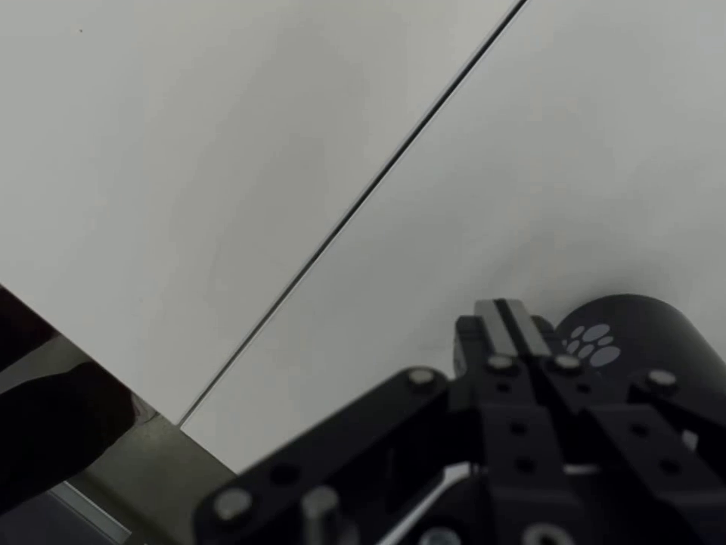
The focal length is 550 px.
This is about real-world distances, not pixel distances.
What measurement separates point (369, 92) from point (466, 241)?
9.3 cm

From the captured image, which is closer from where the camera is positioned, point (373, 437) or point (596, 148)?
point (373, 437)

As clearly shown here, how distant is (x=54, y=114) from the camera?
33.0cm

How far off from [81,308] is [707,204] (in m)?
0.372

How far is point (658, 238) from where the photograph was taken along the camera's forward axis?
27.7cm

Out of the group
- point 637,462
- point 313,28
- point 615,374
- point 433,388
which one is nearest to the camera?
point 637,462

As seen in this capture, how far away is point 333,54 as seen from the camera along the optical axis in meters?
0.286

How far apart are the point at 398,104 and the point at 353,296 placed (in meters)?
0.111

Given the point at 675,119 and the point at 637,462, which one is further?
the point at 675,119

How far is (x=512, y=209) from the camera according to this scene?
0.951ft

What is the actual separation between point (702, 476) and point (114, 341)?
14.24 inches

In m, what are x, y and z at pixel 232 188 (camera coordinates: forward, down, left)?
(0.322, -0.048, 0.074)

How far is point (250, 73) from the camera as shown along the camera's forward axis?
0.298 meters

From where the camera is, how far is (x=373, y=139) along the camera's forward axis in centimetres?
29.5

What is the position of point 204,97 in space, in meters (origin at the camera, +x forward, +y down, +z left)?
(0.308, -0.095, 0.085)

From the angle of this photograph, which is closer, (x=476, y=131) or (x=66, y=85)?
(x=476, y=131)

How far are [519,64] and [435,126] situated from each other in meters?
0.050

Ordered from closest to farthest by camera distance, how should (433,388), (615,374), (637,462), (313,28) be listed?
(637,462)
(433,388)
(615,374)
(313,28)

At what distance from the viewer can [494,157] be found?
0.930 ft

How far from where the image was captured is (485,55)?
10.60 inches

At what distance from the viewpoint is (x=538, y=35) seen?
26.1 cm

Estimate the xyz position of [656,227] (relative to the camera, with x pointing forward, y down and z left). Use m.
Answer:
(0.276, -0.023, -0.151)

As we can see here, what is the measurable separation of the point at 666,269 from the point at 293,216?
8.03 inches
